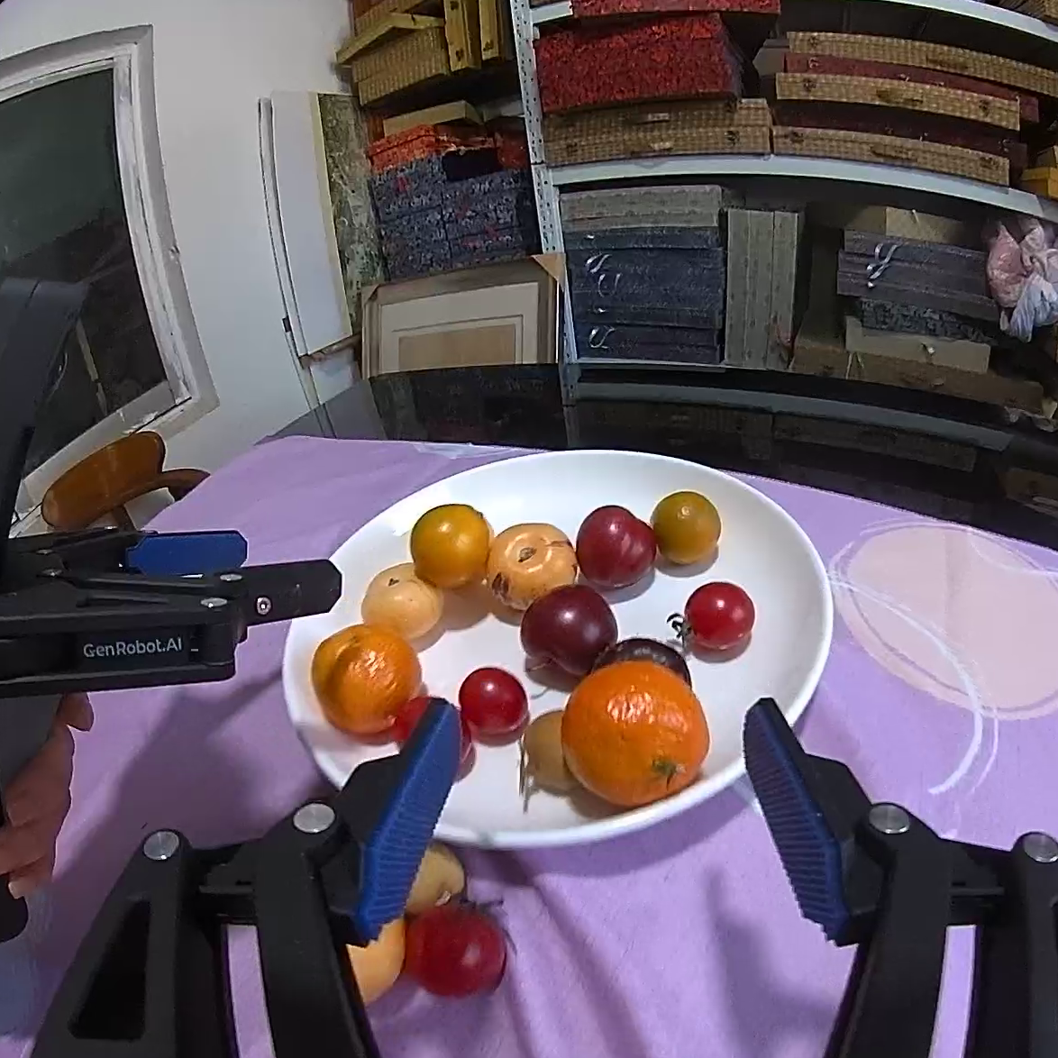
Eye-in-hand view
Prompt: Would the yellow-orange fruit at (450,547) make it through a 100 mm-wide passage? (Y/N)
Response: Y

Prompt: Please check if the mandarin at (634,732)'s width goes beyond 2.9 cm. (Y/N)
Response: Y

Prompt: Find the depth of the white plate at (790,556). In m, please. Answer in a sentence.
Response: The range from the camera to the white plate at (790,556) is 0.256 m.

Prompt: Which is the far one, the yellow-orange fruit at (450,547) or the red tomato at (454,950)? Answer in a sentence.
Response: Of the yellow-orange fruit at (450,547) and the red tomato at (454,950), the more distant from the viewpoint is the yellow-orange fruit.

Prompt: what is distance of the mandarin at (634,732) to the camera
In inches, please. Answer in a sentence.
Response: The z-distance from the camera to the mandarin at (634,732) is 6.4 in.

